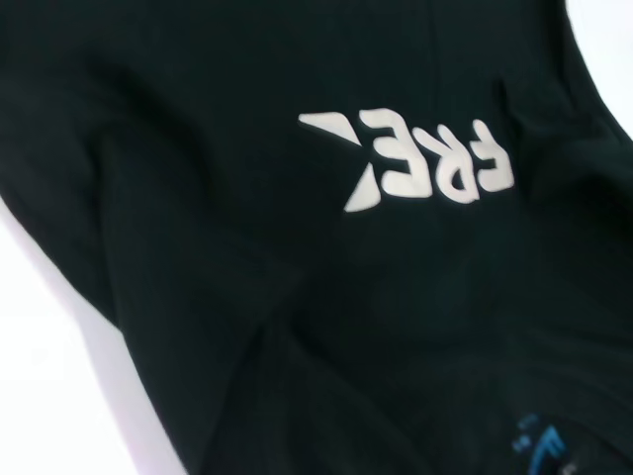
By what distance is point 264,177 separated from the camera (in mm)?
260

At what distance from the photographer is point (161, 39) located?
0.852ft

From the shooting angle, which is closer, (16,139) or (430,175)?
(16,139)

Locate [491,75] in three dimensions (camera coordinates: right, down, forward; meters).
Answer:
(0.118, -0.108, 0.396)

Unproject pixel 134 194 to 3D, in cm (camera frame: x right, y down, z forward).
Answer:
(-6.3, -1.7, 21.7)

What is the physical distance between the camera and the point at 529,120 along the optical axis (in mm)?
399

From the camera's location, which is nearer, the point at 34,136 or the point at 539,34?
the point at 34,136

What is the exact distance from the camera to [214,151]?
0.249 metres

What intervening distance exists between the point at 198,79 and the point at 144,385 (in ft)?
0.431

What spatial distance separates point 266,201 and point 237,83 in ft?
0.197

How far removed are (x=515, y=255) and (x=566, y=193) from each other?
7.7cm

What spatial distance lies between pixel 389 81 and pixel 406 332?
0.482ft

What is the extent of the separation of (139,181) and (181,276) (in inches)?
1.51

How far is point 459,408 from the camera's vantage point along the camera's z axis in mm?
269

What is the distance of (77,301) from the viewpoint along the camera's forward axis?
7.96 inches

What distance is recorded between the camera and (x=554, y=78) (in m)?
0.436

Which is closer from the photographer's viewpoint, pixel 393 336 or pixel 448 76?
pixel 393 336

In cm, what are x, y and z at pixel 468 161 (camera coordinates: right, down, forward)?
(9.1, -4.6, 34.8)

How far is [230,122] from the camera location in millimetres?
262

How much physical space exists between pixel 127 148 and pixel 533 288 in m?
0.230

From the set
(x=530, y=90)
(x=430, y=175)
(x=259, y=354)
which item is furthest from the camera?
(x=530, y=90)

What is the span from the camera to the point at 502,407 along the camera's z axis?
11.22 inches

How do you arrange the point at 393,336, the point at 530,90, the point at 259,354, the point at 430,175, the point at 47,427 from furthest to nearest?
the point at 530,90, the point at 430,175, the point at 393,336, the point at 259,354, the point at 47,427
